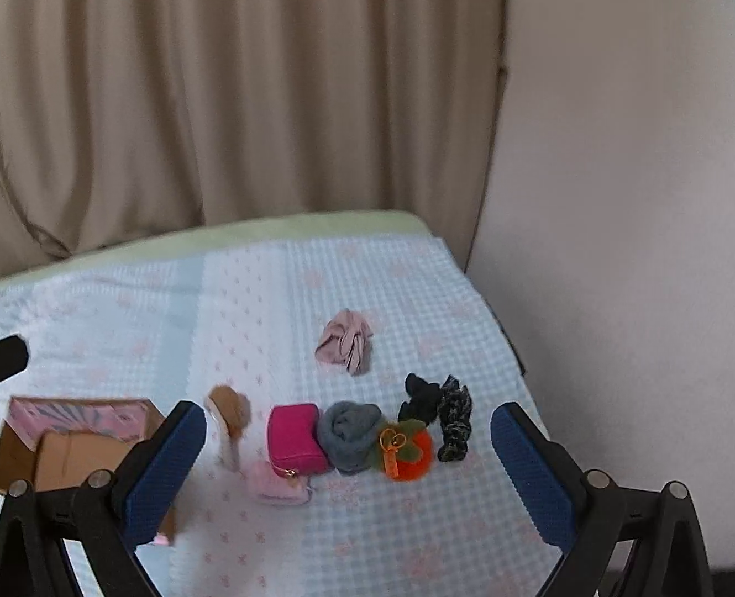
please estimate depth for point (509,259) 74.2 cm.
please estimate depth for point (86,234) 69.9 cm.
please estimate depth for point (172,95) 59.2 cm.
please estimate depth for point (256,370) 49.9 cm.
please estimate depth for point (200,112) 61.9 cm.
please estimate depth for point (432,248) 73.2 cm.
